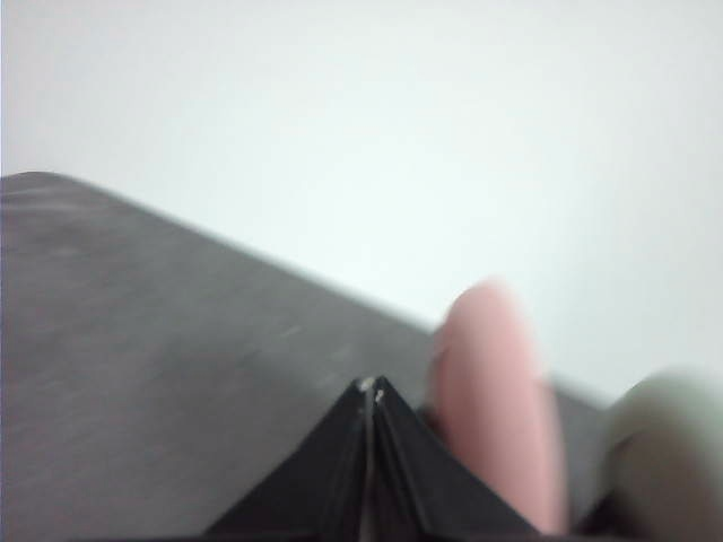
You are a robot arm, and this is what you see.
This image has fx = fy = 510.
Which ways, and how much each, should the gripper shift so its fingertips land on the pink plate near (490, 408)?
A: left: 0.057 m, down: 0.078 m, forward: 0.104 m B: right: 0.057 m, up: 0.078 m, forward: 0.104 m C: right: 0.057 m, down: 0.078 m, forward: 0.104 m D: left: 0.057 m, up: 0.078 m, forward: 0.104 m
C
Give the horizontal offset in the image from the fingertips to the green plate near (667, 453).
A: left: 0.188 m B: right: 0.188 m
B
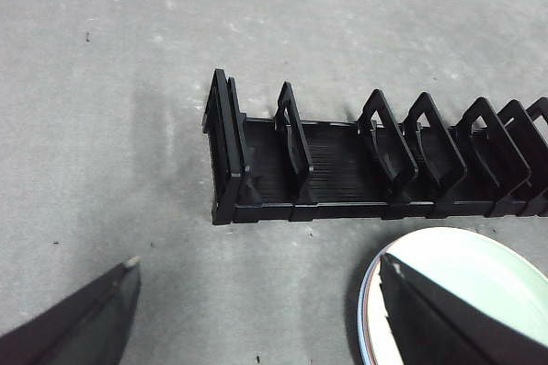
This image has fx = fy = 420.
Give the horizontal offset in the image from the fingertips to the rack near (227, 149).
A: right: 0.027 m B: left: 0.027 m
B
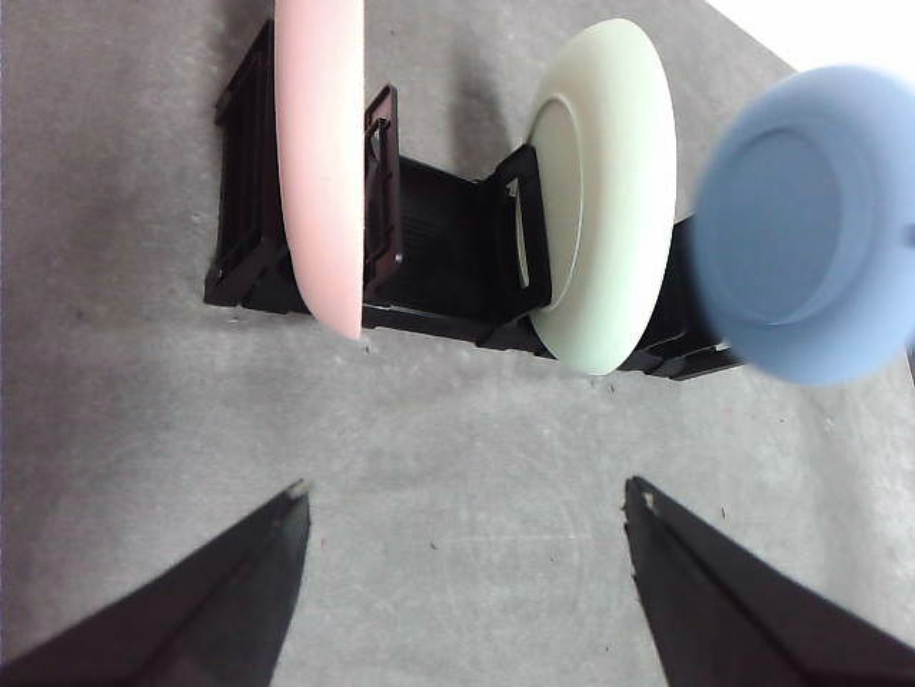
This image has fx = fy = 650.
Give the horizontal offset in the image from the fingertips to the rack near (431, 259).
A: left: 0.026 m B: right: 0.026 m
A
